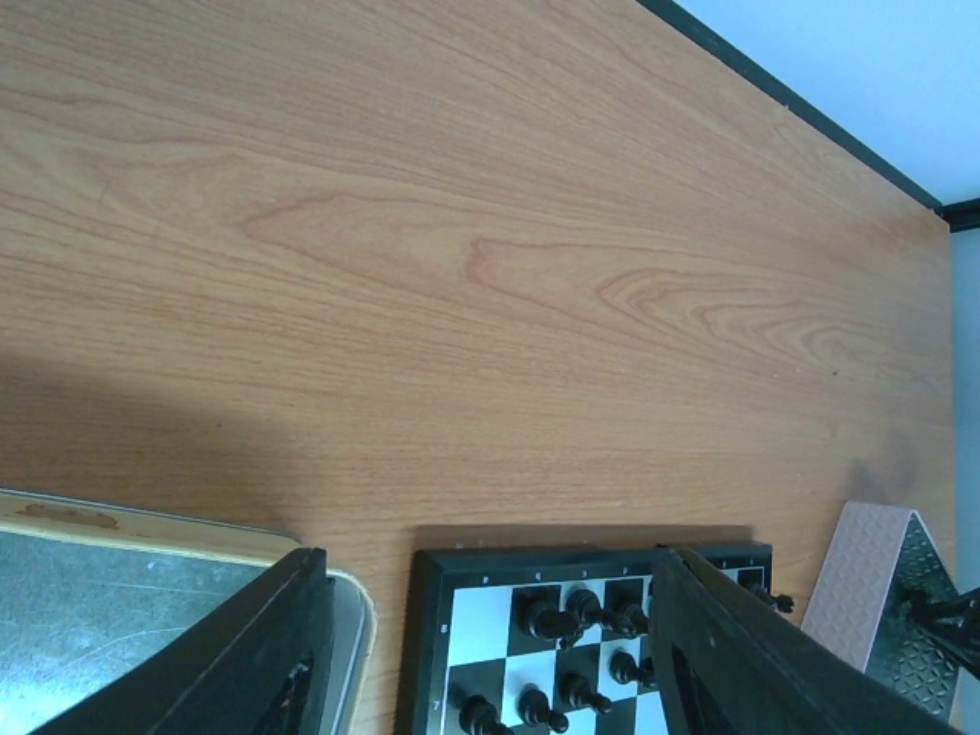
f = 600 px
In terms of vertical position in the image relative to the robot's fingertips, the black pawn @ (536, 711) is further down.
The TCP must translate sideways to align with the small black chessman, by 0.7 inches to the right.
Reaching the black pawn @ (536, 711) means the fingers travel 0.8 inches to the right, 7.4 inches down and 4.4 inches forward.
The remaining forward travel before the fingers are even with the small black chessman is 5.2 inches.
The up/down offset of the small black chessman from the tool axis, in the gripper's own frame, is 6.6 inches down.
